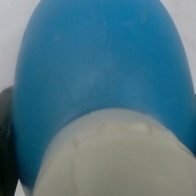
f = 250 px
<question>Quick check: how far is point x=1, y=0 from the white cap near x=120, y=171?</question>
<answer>approx. 18.9 cm</answer>
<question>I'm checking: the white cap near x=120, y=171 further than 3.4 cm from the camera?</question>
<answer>yes</answer>
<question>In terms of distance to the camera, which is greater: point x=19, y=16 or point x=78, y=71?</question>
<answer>point x=19, y=16</answer>
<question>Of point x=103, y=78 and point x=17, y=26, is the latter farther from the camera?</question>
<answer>yes</answer>
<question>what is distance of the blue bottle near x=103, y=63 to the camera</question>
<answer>approx. 7.5 cm</answer>
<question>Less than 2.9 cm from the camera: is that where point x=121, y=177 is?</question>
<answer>no</answer>
